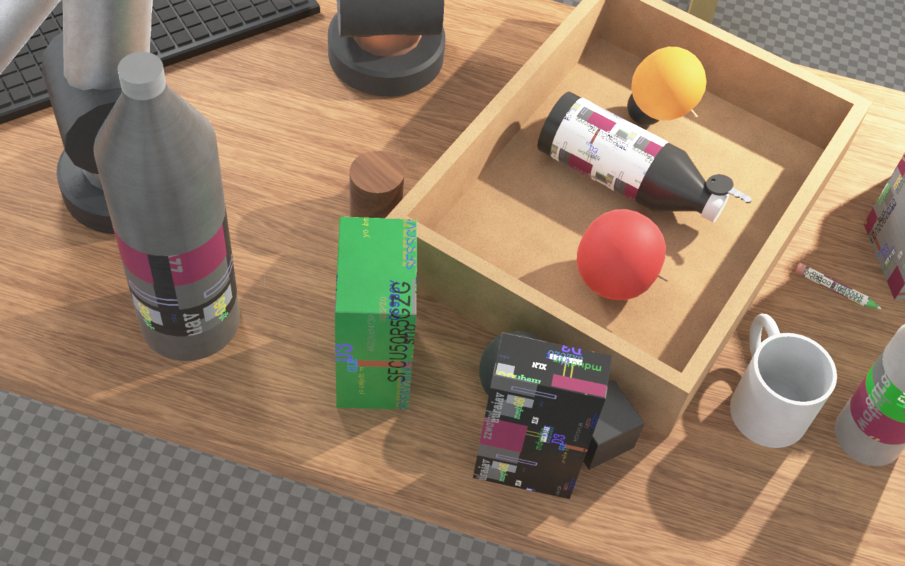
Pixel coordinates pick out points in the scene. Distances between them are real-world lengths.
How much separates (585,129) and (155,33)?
0.457 m

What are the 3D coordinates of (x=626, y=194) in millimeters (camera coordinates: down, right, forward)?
(-84, 167, 1150)

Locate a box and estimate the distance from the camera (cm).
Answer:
[541,414], 89.1 cm

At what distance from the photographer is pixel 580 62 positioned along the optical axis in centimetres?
127.9

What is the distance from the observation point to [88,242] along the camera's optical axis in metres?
1.106

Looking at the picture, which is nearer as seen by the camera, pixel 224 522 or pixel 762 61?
pixel 762 61

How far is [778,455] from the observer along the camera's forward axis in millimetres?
1031

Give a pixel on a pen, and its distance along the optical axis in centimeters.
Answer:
(836, 286), 112.7 centimeters

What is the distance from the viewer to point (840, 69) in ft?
8.663

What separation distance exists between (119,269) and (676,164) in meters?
0.522

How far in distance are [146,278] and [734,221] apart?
56.4 cm

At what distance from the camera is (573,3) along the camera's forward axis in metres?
2.701

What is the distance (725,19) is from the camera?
2.706 metres

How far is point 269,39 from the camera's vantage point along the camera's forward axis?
4.168 feet

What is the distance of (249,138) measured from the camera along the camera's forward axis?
1.191 m

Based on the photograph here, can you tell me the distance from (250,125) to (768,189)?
520 millimetres

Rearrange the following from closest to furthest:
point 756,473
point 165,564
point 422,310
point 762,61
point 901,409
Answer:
point 901,409, point 756,473, point 422,310, point 762,61, point 165,564

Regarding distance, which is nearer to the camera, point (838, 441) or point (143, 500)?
point (838, 441)

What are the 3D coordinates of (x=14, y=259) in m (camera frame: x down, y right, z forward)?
(-0.021, -0.397, 1.090)
